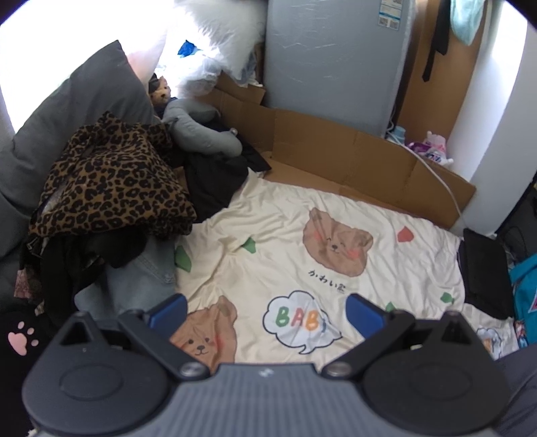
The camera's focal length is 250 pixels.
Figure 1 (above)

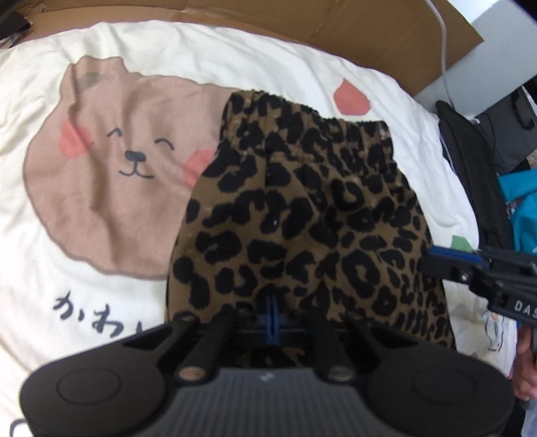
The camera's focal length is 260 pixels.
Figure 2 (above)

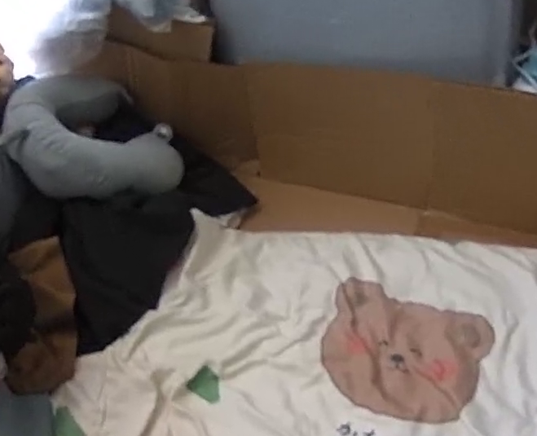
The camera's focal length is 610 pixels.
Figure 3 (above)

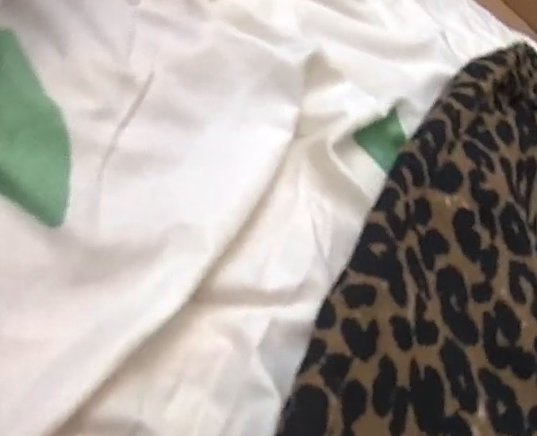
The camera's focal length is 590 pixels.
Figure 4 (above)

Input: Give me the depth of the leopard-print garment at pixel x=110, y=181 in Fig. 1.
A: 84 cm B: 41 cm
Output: B
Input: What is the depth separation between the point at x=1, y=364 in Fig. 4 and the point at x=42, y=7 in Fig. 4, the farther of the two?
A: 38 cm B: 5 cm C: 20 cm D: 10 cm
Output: B
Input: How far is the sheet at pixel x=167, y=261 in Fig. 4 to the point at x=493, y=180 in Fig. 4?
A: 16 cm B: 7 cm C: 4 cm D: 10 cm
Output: A
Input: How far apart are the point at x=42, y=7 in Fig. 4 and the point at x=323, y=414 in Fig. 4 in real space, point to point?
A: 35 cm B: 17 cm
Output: B
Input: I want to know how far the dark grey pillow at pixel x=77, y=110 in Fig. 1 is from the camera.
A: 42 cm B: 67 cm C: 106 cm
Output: A
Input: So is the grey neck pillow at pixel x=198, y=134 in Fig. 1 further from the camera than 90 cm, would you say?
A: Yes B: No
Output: B
